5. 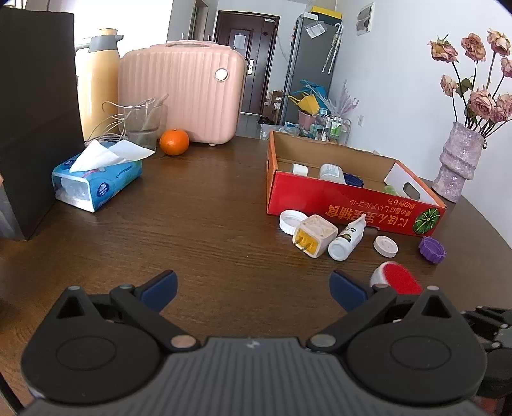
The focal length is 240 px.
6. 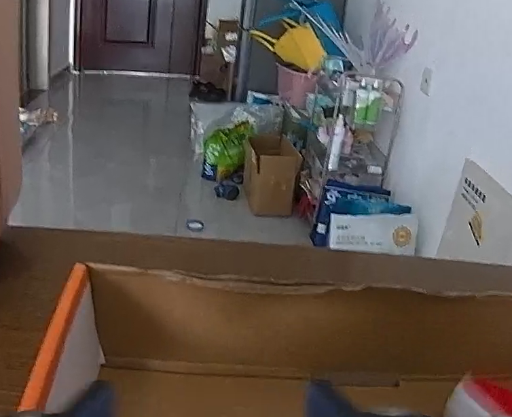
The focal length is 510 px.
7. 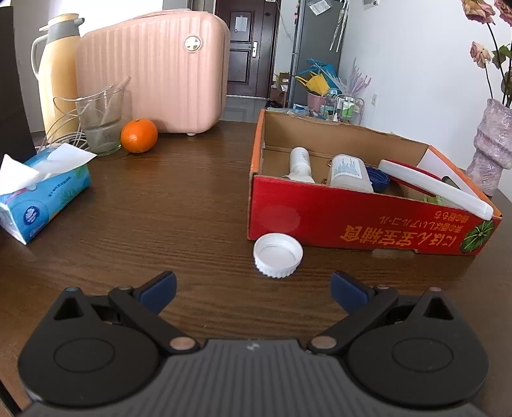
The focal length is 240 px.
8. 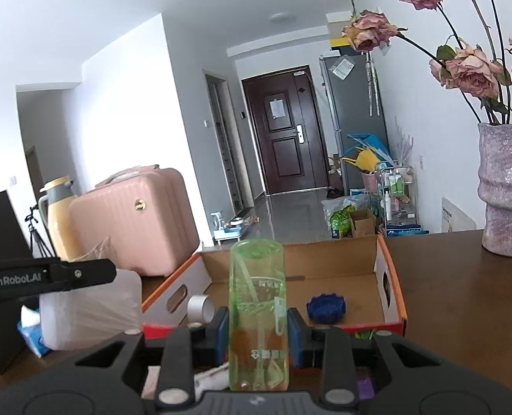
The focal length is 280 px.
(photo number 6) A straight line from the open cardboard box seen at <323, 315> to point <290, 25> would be 97.5 inches long.
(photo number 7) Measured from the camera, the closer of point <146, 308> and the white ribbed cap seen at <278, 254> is point <146, 308>.
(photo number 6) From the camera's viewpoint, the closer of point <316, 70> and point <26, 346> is point <26, 346>.
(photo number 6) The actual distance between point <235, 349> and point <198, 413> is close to 1.7 inches.
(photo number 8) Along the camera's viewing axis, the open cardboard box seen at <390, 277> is 12.1 inches out.
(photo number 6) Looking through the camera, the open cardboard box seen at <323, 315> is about 10.8 inches away.
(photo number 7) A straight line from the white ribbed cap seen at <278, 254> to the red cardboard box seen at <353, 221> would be 2.9 inches long.
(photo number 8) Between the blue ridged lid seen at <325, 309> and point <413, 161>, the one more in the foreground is the blue ridged lid seen at <325, 309>.
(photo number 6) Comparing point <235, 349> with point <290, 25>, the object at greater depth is point <290, 25>.
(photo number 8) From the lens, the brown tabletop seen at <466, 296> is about 12.2 inches away.
